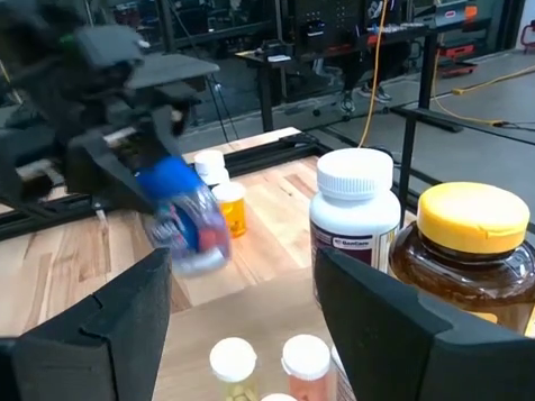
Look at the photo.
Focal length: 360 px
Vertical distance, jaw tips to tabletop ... 8.8 inches.
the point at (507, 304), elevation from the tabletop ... 6.0 inches.
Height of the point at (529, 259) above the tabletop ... 6.4 inches.
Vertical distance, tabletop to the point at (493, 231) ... 7.3 inches.
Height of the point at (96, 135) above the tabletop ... 8.6 inches.
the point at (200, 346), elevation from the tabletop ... 1.9 inches.
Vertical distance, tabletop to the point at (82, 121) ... 9.1 inches.
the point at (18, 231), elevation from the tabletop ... 0.0 inches.
